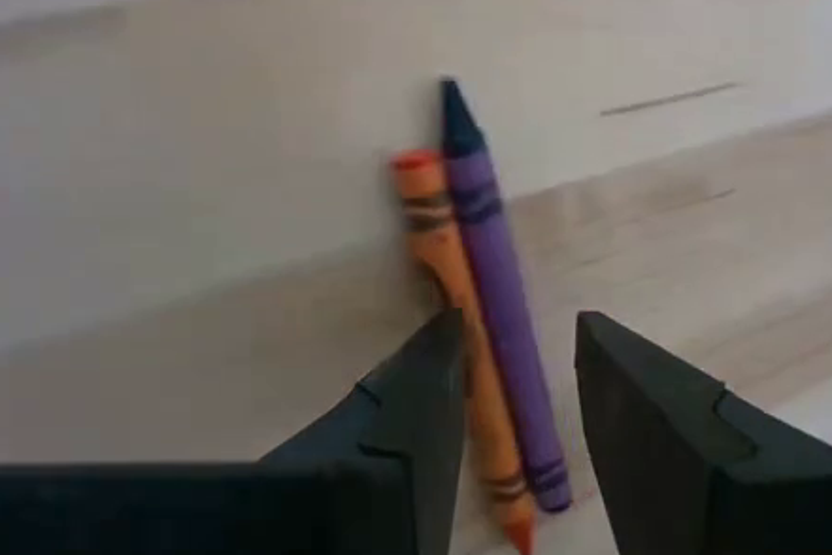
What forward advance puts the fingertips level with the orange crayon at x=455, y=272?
0.006m.

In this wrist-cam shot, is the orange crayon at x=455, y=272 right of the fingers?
No.

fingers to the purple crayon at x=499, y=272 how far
0.013m.

